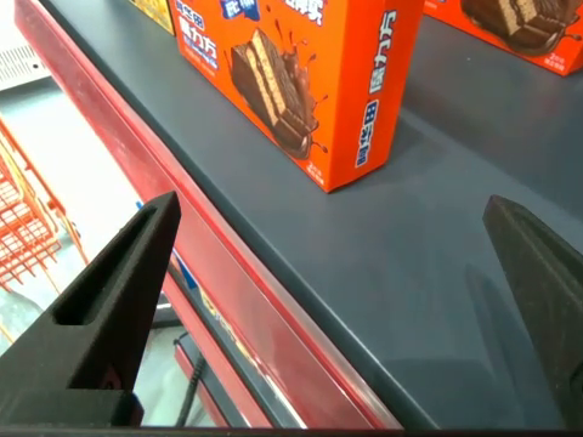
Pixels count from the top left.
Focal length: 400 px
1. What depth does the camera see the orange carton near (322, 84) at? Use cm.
18.0 cm
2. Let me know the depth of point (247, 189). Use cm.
21.4 cm
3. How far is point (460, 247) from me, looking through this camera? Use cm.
19.2 cm
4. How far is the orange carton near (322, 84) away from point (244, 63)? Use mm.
68 mm
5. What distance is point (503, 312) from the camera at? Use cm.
17.1 cm
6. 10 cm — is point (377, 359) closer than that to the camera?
Nope
